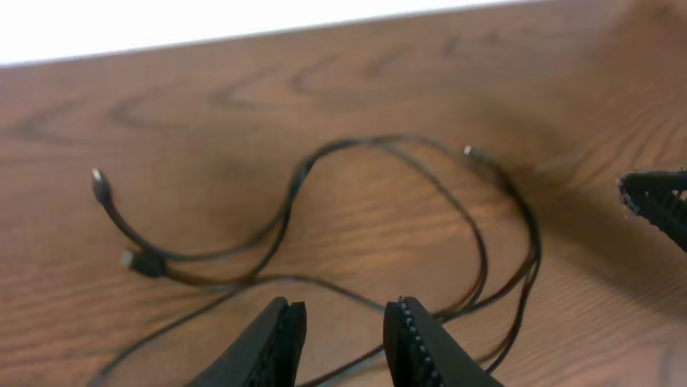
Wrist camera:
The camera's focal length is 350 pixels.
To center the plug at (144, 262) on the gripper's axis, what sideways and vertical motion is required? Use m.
It's 0.184 m to the left and 0.123 m down.

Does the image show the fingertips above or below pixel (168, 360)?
The fingertips appear above pixel (168, 360) in the image.

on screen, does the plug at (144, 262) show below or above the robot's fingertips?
In the image, the plug at (144, 262) is above the robot's fingertips.

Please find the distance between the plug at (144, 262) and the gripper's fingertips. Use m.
Around 0.289 m to the plug at (144, 262).

